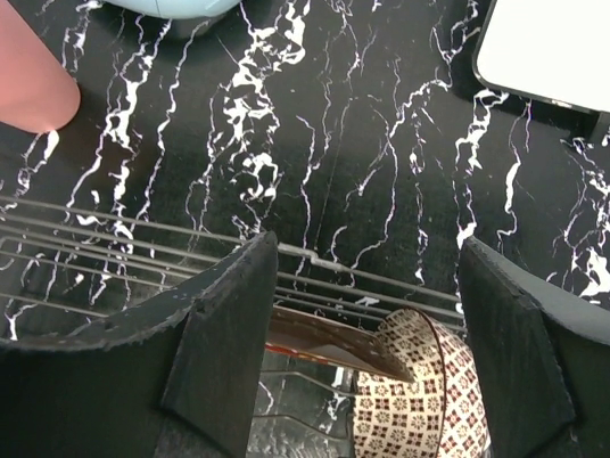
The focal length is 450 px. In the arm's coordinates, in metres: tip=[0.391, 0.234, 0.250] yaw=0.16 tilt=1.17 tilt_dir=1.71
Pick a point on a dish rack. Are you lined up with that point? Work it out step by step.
Dish rack: pixel (76, 264)
Spot straight below the gripper: (350, 294)
Gap right in the picture ≈ -0.223 m
Gap up in the picture ≈ 0.022 m
Picture right, in the arm's axes = (cos(yaw), sin(yaw)) = (cos(0.16), sin(0.16)) = (0.987, 0.159)
Picture up, in the arm's axes = (-sin(yaw), cos(yaw)) = (-0.159, 0.987)
Move = gap right × picture right + gap up × picture up = -0.223 × (0.987, 0.159) + 0.022 × (-0.159, 0.987) = (-0.224, -0.014) m
Target = tip + move = (0.391, 0.234) + (-0.224, -0.014) = (0.167, 0.220) m
Distance to move = √((-0.224)² + (-0.014)²) = 0.224 m
Lined up (within 0.02 m)? 0.224 ≥ 0.02, so no
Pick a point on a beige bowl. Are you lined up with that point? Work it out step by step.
Beige bowl: pixel (430, 417)
Spot straight below the gripper: (350, 294)
Gap right in the picture ≈ 0.051 m
Gap up in the picture ≈ -0.081 m
Picture right, in the arm's axes = (cos(yaw), sin(yaw)) = (cos(0.16), sin(0.16)) = (0.987, 0.159)
Picture up, in the arm's axes = (-sin(yaw), cos(yaw)) = (-0.159, 0.987)
Move = gap right × picture right + gap up × picture up = 0.051 × (0.987, 0.159) + (-0.081) × (-0.159, 0.987) = (0.063, -0.072) m
Target = tip + move = (0.391, 0.234) + (0.063, -0.072) = (0.454, 0.162) m
Distance to move = √(0.063² + (-0.072)²) = 0.096 m
Lined up (within 0.02 m)? 0.096 ≥ 0.02, so no
